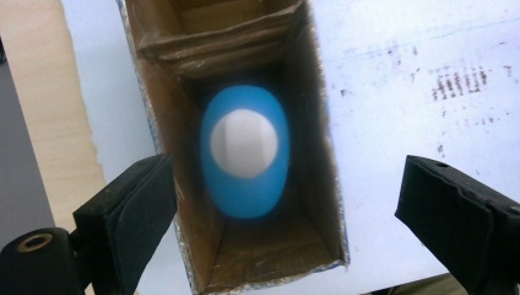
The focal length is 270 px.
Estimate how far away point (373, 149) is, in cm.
33.0
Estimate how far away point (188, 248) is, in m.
0.161
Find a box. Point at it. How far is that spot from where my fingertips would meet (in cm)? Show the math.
Where the fingertips would meet: pixel (283, 165), depth ≈ 11.4 cm
Box: pixel (210, 44), depth ≈ 18.2 cm
Forward = object depth - fingertip depth = 18.2 - 11.4 = 6.8 cm
Right of the fingertips ≈ -4.4 cm
Down from the fingertips ≈ -7.8 cm
Straight-line distance = √(forward² + right² + down²) = √(6.8² + (-4.4)² + (-7.8)²) = 11.2 cm
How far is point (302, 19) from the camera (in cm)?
15.8
